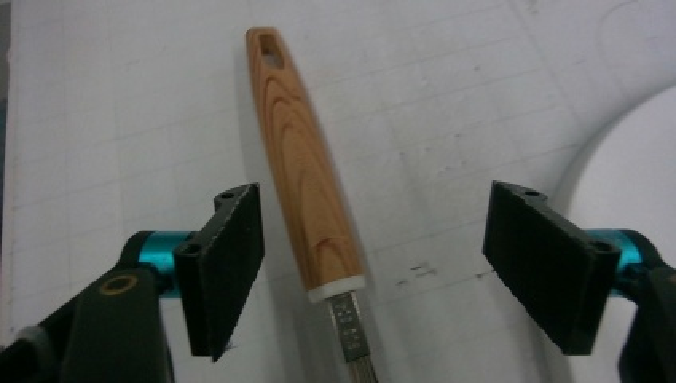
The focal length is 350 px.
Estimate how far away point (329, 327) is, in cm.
12.7
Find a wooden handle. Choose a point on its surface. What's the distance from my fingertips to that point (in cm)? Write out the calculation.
Where the fingertips would meet: pixel (364, 211), depth ≈ 11.2 cm
Wooden handle: pixel (322, 241), depth ≈ 11.4 cm
Ahead = object depth - fingertip depth = 11.4 - 11.2 = 0.2 cm
Right of the fingertips ≈ -1.4 cm
Down from the fingertips ≈ 1.0 cm
Total distance = √(ahead² + right² + down²) = √(0.2² + (-1.4)² + 1.0²) = 1.7 cm
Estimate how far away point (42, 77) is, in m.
0.167
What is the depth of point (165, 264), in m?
0.073
